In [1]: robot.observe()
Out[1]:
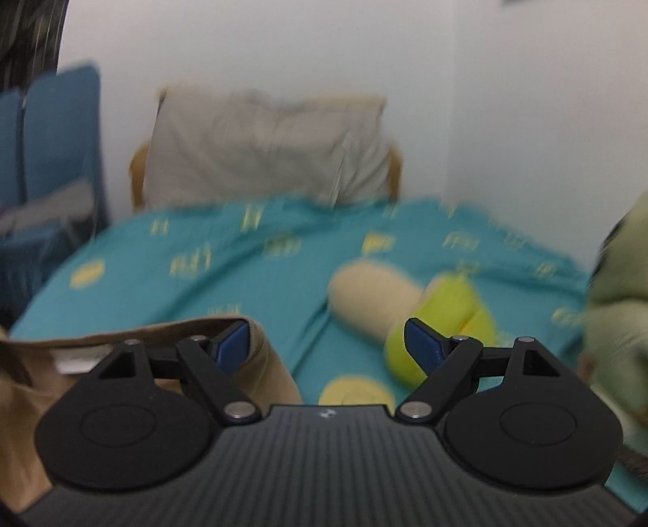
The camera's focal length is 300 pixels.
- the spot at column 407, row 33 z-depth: 84.6 cm
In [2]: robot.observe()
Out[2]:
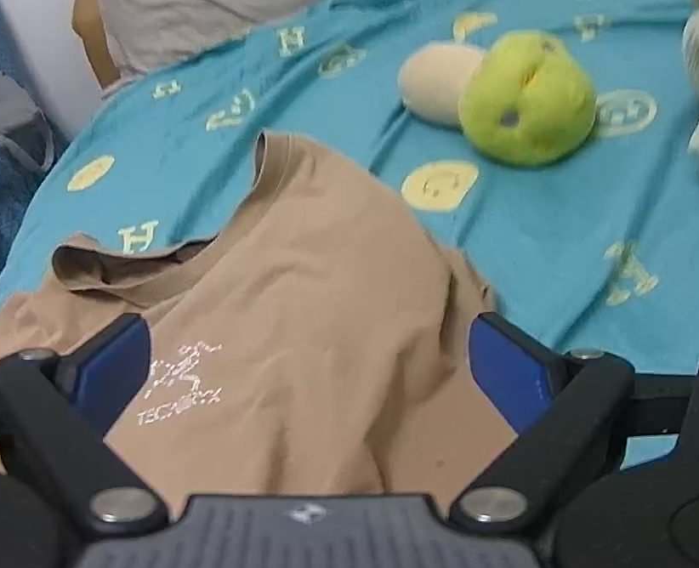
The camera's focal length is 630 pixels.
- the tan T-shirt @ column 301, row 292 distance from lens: 42.0 cm
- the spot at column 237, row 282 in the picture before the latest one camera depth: 39.4 cm
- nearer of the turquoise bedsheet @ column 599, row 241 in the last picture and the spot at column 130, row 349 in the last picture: the spot at column 130, row 349 in the last picture
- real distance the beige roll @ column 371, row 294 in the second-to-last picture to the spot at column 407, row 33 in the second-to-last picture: 102.3 cm
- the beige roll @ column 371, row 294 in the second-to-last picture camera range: 28.8 cm
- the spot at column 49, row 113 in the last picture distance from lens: 129.6 cm
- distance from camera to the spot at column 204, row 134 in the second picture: 72.6 cm
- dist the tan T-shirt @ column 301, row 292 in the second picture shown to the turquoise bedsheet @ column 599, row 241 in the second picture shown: 21.1 cm
